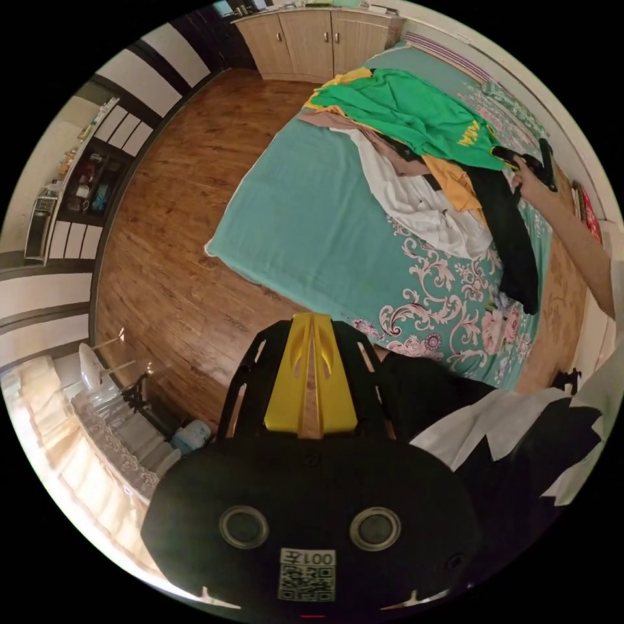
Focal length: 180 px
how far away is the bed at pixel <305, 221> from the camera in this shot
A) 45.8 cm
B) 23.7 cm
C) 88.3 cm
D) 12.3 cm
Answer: A
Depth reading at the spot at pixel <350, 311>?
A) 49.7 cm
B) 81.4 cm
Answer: A
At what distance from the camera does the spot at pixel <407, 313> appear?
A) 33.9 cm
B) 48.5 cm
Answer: B
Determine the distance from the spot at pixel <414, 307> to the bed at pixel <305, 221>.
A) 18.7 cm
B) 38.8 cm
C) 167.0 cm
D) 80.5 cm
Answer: B
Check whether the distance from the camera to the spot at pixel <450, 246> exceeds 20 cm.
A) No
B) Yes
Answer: B
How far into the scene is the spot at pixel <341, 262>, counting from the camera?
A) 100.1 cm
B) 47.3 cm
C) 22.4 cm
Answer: B
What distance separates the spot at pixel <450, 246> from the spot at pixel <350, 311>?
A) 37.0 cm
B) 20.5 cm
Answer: A
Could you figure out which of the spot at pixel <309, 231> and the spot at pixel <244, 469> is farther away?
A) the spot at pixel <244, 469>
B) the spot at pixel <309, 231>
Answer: B
